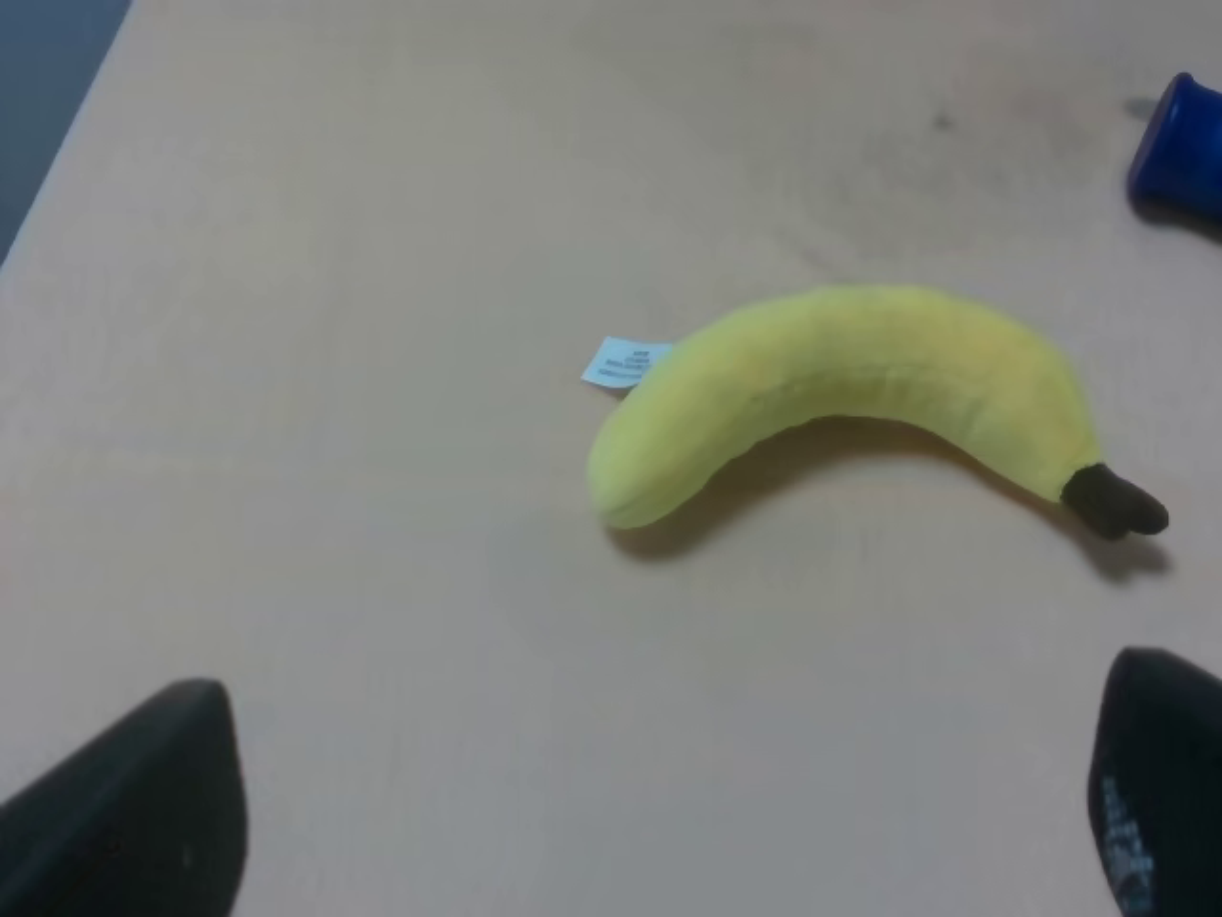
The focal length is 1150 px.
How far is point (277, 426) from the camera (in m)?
0.408
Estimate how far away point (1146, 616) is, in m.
0.384
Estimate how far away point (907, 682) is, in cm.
36.7
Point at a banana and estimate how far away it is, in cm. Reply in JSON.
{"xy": [936, 362], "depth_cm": 38.1}
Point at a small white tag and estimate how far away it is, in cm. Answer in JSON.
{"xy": [621, 362], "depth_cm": 42.9}
